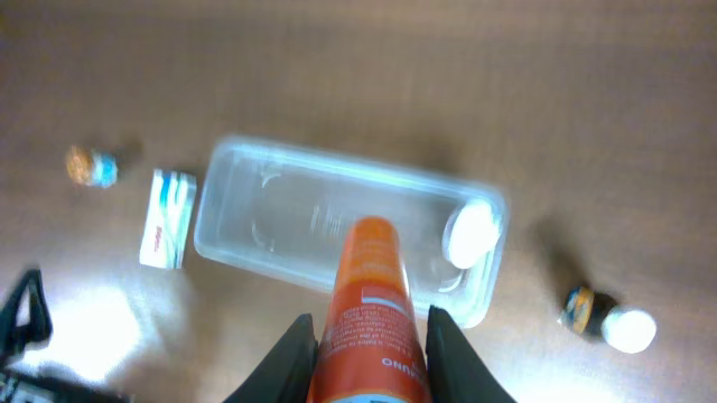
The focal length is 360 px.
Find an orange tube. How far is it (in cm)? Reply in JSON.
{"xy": [366, 382], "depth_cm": 6.9}
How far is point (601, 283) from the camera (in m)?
0.41
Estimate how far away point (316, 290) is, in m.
0.48
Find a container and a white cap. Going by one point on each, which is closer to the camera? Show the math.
Container: pixel (287, 195), depth ≈ 49.5 cm
White cap: pixel (629, 324), depth ≈ 30.8 cm
Compare the depths: 30.8 < 49.5
Closer to the camera: white cap
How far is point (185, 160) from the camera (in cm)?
53.1
